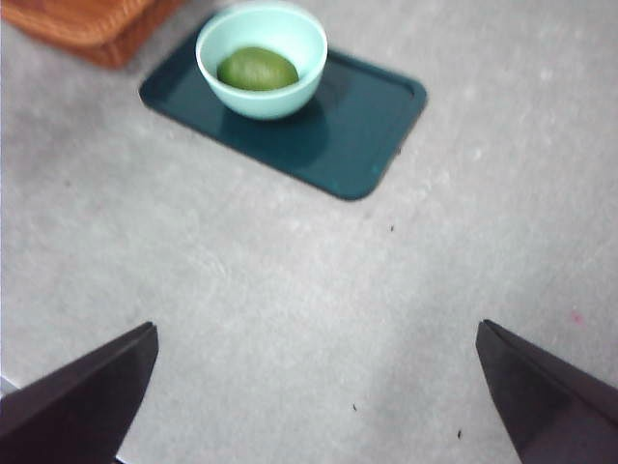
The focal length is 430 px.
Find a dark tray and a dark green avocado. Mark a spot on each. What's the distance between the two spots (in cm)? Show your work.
Dark tray: pixel (356, 134), depth: about 42.8 cm
Dark green avocado: pixel (257, 70), depth: about 40.1 cm
Gap in the image plane: about 10.8 cm
Depth gap = 42.8 - 40.1 = 2.7 cm
Distance = sqrt(gap in the image plane^2 + depth gap^2) = sqrt(10.8^2 + 2.7^2) = 11.1 cm
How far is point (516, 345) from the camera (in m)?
0.103
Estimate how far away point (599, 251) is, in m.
0.371
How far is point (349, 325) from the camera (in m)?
0.341
